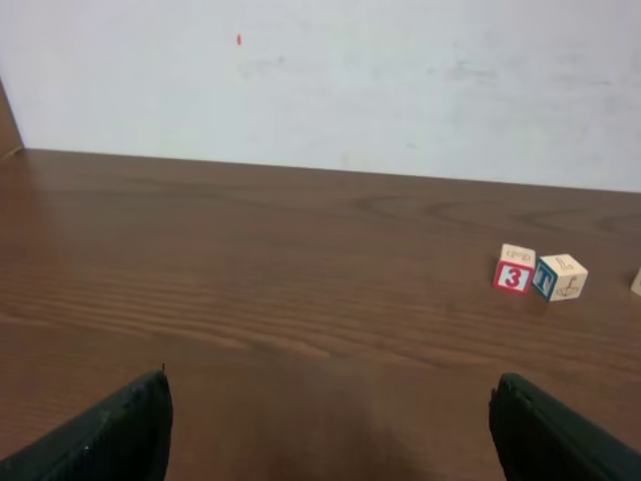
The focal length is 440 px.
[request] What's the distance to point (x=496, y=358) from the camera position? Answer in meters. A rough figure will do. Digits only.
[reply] 0.33
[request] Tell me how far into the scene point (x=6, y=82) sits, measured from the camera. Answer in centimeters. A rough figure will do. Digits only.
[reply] 66
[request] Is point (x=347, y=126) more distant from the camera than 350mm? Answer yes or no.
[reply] Yes
